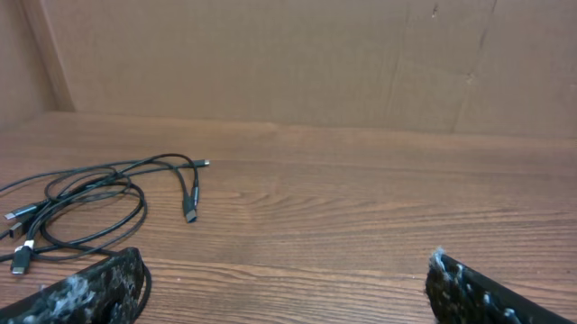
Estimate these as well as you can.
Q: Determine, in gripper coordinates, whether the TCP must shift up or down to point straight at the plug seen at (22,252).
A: Down.
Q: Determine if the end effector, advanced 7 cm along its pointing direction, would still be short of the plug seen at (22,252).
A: Yes.
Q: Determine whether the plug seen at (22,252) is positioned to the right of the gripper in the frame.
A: No.
